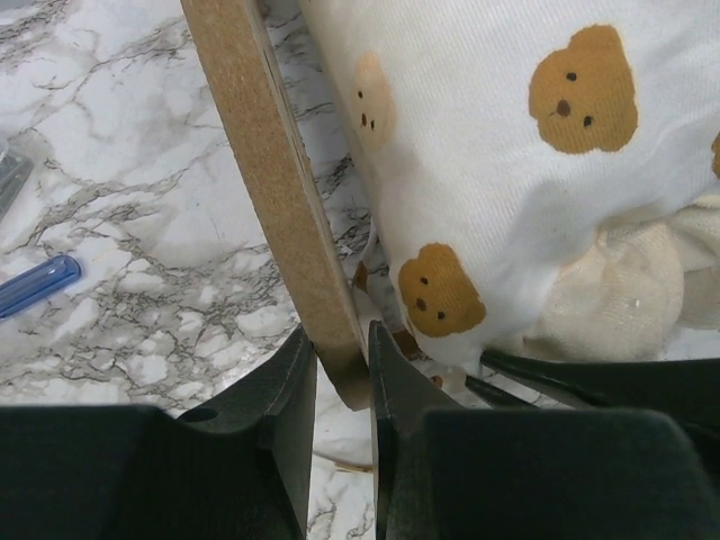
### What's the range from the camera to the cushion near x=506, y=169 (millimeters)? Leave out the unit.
147

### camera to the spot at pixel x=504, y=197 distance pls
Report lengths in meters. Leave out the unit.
0.148

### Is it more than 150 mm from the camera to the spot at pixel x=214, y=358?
Yes

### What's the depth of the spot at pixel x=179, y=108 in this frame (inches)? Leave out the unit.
14.4

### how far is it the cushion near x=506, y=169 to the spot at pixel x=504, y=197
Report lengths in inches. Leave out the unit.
0.4

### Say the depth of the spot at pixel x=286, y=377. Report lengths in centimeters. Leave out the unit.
9.5

